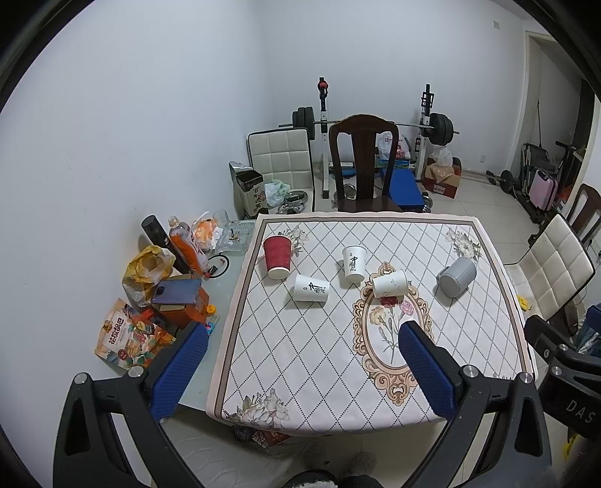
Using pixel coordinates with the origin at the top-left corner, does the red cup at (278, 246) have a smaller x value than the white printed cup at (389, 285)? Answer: Yes
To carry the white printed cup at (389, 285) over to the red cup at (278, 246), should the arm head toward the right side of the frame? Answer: No
